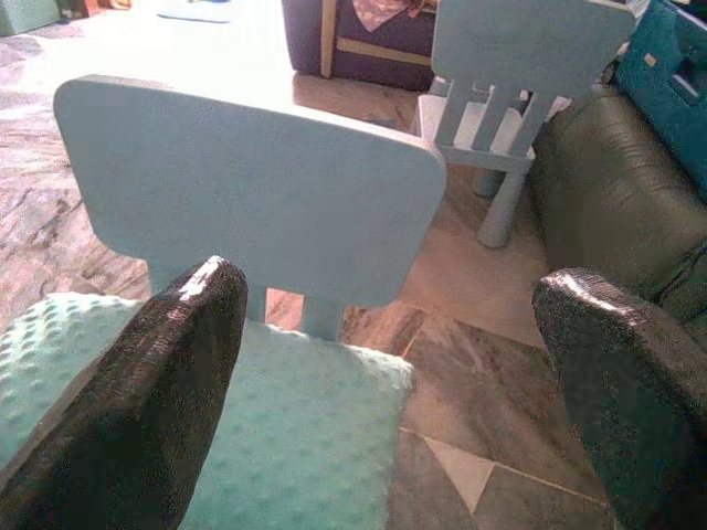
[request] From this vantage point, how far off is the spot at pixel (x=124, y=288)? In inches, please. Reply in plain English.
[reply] Close to 41.2 inches.
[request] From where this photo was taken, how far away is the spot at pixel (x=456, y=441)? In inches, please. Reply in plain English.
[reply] The spot at pixel (x=456, y=441) sits about 34.9 inches away.
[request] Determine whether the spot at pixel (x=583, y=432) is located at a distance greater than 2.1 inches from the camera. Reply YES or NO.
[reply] YES
